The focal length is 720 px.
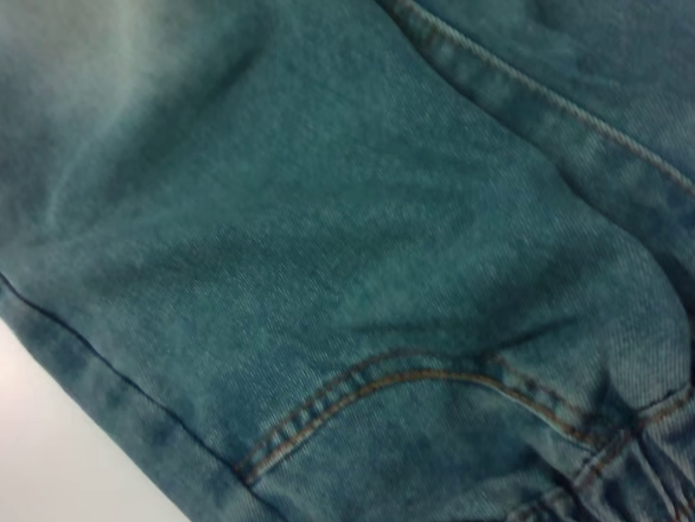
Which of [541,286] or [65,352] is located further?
[65,352]

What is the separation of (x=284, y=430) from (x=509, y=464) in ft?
0.230

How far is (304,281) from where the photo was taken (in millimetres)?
236

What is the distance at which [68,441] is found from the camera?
0.837 feet

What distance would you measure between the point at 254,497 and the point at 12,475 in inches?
3.74

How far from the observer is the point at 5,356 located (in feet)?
0.883

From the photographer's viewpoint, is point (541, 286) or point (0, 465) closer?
point (541, 286)

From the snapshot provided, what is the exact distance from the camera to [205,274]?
0.245m

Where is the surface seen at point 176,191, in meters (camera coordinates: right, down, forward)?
(-0.060, -0.024, 0.253)

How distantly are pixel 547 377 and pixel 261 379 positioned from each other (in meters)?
0.089

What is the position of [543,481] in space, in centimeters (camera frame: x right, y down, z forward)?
(5.8, 6.5, 21.3)

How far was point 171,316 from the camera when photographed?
0.804 ft

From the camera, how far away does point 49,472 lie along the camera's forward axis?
25.5 cm

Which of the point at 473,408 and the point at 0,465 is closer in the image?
the point at 473,408

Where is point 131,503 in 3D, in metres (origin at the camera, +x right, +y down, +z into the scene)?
(-0.073, 0.082, 0.245)

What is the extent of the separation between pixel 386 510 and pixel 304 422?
36 millimetres

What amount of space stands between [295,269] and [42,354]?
9.9 centimetres

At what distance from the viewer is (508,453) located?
0.714 feet

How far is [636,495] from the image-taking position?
0.669 feet

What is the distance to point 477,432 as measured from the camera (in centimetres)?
21.9

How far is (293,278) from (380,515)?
79 mm
